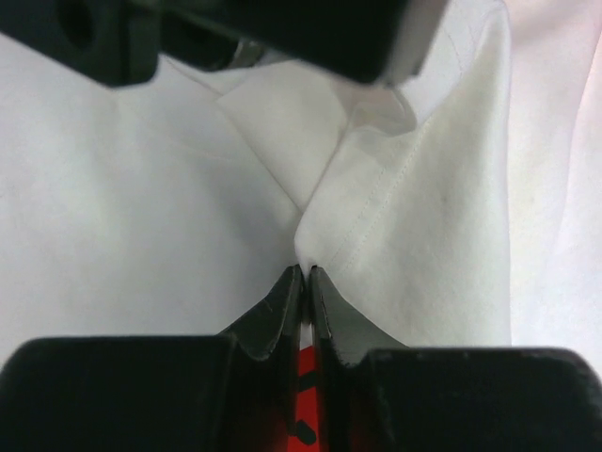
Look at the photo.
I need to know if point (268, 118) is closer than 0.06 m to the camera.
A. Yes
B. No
B.
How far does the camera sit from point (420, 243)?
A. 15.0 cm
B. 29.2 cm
A.
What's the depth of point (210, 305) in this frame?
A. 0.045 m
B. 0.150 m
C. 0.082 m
B.
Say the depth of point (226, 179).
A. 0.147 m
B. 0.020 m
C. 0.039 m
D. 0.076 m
A.
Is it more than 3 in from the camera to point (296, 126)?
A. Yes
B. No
A.
